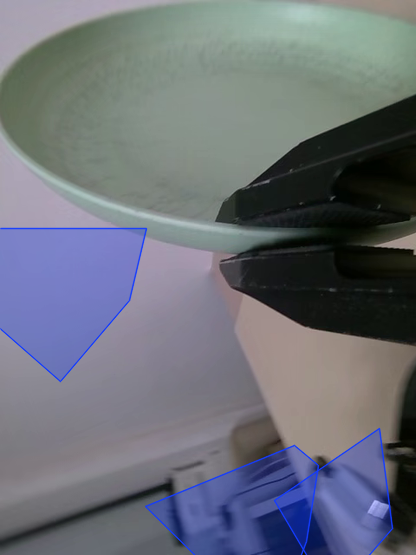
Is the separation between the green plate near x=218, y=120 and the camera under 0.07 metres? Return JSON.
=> {"value": false}
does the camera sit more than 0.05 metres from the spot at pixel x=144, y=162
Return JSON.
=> {"value": true}
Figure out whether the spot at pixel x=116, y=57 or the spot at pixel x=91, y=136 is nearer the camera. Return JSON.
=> {"value": "spot at pixel x=91, y=136"}
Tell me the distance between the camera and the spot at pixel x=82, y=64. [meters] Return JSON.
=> {"value_m": 0.155}
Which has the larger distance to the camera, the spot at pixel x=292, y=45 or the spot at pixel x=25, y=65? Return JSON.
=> {"value": "spot at pixel x=292, y=45"}
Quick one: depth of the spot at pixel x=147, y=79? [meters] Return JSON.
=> {"value_m": 0.165}
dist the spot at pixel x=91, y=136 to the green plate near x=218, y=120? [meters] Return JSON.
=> {"value_m": 0.054}
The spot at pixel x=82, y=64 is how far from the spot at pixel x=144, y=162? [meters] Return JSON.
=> {"value_m": 0.070}
